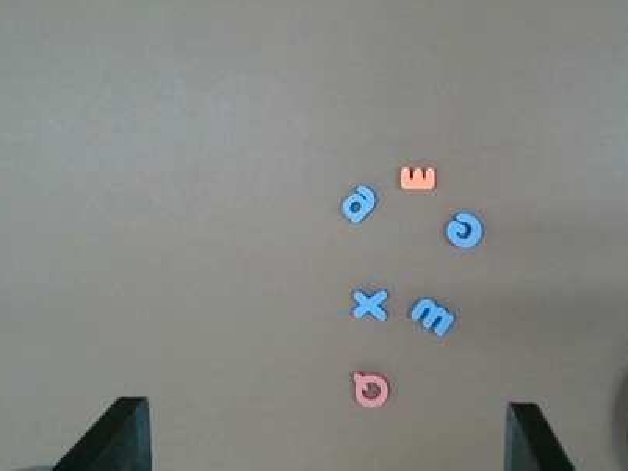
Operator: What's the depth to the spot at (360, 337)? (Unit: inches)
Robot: around 23.7 in
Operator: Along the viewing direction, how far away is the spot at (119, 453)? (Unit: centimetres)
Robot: around 14.0 cm
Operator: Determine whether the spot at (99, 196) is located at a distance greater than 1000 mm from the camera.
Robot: no
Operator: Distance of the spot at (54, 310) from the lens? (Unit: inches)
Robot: around 24.9 in
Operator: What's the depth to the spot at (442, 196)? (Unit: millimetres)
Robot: around 579 mm
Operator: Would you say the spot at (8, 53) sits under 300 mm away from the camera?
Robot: no
